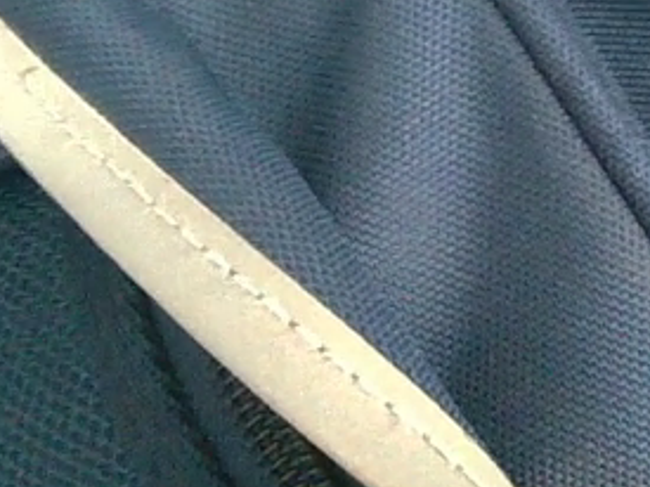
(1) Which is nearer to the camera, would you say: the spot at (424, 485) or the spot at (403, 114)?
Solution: the spot at (424, 485)
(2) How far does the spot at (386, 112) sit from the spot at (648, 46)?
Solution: approx. 3.5 centimetres
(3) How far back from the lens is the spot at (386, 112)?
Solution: approx. 9.3 centimetres
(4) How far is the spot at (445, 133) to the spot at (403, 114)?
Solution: approx. 0.5 centimetres
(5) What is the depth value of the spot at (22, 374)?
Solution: approx. 10.3 centimetres
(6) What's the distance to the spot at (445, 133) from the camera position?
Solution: approx. 9.3 centimetres
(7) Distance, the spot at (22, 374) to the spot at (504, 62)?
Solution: approx. 5.9 centimetres
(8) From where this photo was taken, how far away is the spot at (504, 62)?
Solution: approx. 9.3 centimetres
